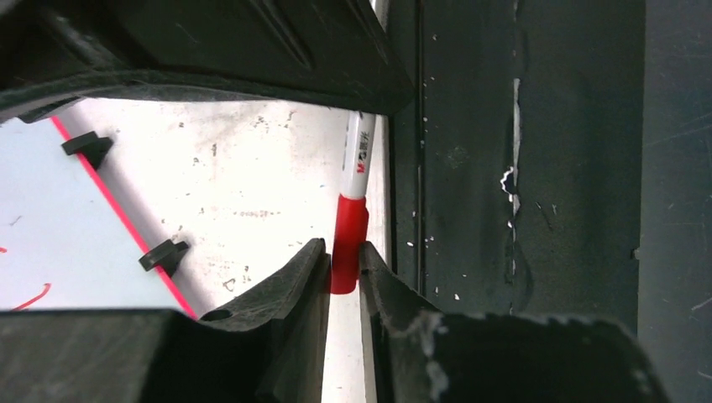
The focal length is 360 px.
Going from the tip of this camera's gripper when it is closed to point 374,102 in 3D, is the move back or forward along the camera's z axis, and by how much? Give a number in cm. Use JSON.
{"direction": "back", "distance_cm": 3.3}

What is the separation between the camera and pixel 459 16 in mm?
251

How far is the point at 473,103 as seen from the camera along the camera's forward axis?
250 millimetres

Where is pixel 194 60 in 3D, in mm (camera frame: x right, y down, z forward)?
(-41, -37, 92)

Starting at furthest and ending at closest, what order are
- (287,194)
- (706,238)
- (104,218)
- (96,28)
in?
(104,218)
(287,194)
(706,238)
(96,28)

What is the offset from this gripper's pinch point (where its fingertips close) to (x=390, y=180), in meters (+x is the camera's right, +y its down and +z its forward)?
(0.032, -0.036, 0.127)

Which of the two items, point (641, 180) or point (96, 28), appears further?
point (641, 180)

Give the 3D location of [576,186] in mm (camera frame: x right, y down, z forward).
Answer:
(142, -12, 230)

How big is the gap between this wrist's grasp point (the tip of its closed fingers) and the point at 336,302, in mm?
157

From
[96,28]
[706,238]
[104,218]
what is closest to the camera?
[96,28]

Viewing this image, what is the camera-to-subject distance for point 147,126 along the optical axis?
0.352 meters

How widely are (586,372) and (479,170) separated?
234mm

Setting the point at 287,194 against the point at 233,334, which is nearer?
the point at 233,334

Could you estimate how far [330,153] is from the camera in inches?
11.36

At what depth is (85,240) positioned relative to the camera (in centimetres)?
31.5

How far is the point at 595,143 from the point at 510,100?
0.059 meters

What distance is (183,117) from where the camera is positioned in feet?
1.102

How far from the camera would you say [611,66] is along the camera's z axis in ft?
0.723

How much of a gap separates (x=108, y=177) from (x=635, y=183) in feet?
1.485

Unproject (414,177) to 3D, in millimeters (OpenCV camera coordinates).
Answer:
(45, -21, 269)

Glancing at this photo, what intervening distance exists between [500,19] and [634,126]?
0.352 feet

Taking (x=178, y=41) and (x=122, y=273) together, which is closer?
(x=178, y=41)

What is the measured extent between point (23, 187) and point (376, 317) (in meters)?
0.388

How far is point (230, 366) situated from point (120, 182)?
1.294 feet

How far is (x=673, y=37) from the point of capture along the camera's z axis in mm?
209

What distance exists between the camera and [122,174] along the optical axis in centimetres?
36.6

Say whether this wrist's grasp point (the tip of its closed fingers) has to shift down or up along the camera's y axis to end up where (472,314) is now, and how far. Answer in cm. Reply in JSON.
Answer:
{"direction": "down", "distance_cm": 6.0}
